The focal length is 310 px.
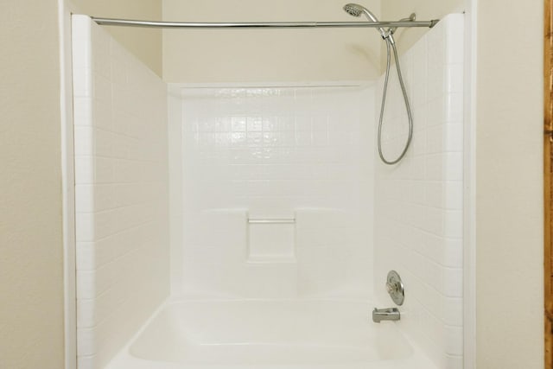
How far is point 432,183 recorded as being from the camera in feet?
3.86

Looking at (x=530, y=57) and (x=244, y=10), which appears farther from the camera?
(x=244, y=10)

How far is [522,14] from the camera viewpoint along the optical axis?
832 millimetres

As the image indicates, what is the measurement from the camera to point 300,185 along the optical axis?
1994 millimetres

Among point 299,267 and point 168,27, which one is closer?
point 168,27

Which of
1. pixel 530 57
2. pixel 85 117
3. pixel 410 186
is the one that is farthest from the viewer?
pixel 410 186

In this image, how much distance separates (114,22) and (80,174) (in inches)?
22.5

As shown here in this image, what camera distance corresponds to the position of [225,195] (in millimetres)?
1994

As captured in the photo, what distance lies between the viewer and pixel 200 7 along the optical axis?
1.99m

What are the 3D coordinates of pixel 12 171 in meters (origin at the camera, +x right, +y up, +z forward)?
(-0.71, 0.03, 0.83)

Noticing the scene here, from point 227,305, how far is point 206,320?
147 mm

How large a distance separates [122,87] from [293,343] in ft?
5.30

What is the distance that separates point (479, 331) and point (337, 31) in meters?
1.76

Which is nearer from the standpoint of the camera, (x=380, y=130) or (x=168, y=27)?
(x=168, y=27)

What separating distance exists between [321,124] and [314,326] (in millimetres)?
1221

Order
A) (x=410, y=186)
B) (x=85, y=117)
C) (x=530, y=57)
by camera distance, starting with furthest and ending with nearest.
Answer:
(x=410, y=186) > (x=85, y=117) > (x=530, y=57)

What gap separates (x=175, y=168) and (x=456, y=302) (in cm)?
163

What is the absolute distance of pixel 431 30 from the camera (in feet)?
3.82

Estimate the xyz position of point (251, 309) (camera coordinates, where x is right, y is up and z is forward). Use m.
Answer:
(-0.15, -0.75, 1.86)

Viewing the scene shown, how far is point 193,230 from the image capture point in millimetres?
1992

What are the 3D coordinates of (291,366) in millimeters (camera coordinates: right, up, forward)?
(56, -679, 1160)

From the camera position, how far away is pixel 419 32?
1378 millimetres

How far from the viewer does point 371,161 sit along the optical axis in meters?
1.97
